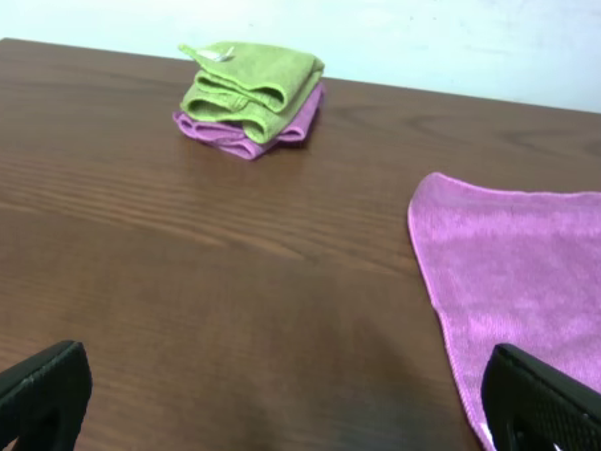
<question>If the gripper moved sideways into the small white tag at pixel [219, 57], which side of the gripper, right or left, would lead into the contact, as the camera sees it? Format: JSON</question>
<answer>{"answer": "left"}</answer>
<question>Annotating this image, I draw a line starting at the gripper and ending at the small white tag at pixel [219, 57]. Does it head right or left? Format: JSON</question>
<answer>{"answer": "left"}</answer>
